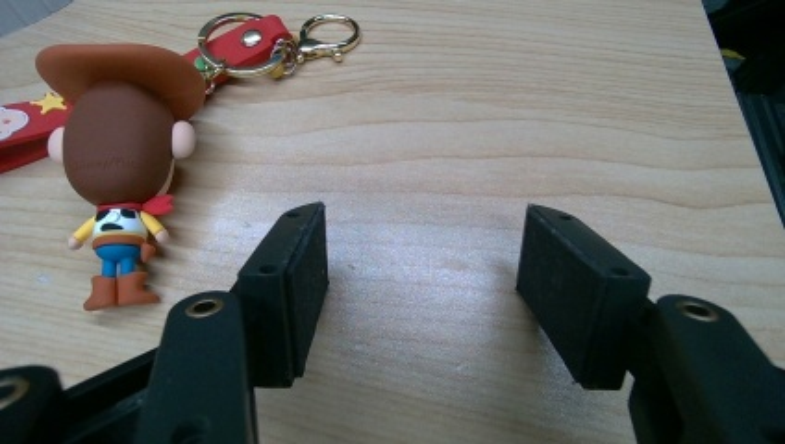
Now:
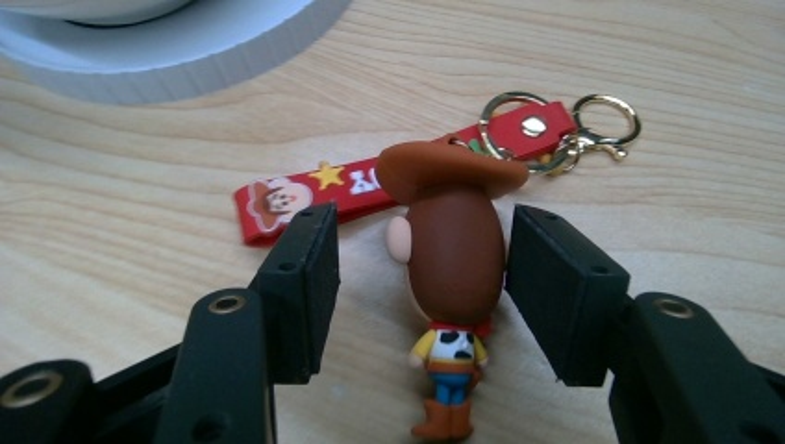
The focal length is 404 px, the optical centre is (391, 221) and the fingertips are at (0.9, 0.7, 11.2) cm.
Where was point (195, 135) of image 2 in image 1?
out of view
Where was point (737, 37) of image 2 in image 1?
out of view
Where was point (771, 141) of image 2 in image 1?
[469, 34]
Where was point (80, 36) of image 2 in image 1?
out of view
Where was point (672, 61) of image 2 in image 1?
out of view
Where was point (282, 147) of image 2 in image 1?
[22, 89]
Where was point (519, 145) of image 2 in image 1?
[236, 55]
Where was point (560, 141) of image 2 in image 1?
[273, 45]
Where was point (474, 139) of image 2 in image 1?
[198, 57]
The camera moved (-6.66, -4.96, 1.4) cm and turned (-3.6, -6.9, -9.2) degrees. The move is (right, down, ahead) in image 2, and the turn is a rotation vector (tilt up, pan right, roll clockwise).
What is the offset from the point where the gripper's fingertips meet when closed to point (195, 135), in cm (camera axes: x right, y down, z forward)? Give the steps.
Match in image 1: out of view, so can't triangulate
Depth by eye ≈ 14.3 cm
Right of the camera = (x - centre x) × depth / focal length = (195 - 391) × 14.3 / 404 = -6.9 cm
Down from the camera = (y - centre y) × depth / focal length = (135 - 221) × 14.3 / 404 = -3.0 cm
Offset = (right, down, depth) - fingertips = (-6.9, -3.0, 14.3) - (0.9, 0.7, 11.2) = (-7.8, -3.7, 3.1) cm
Would closing now pinch that exact spot? no
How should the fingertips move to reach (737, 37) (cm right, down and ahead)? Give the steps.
Match in image 1: out of view, so can't triangulate
Depth by eye ≈ 15.8 cm
Right of the camera ≈ 13.7 cm
Down from the camera ≈ -7.3 cm
Offset = (right, down, depth) - fingertips = (13.7, -7.3, 15.8) - (0.9, 0.7, 11.2) = (12.8, -8.0, 4.6) cm
Would closing now pinch that exact spot? no
